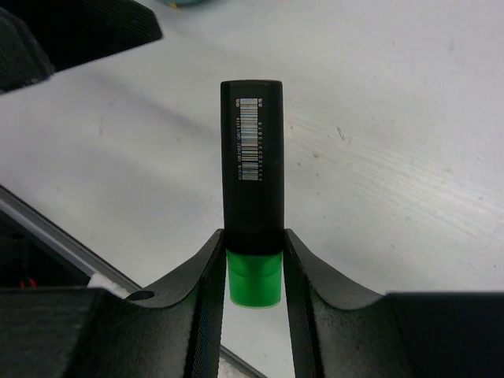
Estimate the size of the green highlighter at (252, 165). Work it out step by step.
True size ≈ 9.6 cm
Endpoints: (251, 80), (255, 307)
Apparent size = √((255 − 251)² + (307 − 80)²) = 227 px
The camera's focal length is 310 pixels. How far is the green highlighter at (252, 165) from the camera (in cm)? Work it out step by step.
Depth = focal length × true size ÷ apparent size = 310 × 9.6 ÷ 227 = 13.1 cm
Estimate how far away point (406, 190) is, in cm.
24.1
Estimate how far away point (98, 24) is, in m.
0.14
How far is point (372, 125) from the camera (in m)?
0.25
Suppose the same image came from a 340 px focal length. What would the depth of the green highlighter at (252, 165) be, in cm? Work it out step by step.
Depth = focal length × true size ÷ apparent size = 340 × 9.6 ÷ 227 = 14.4 cm
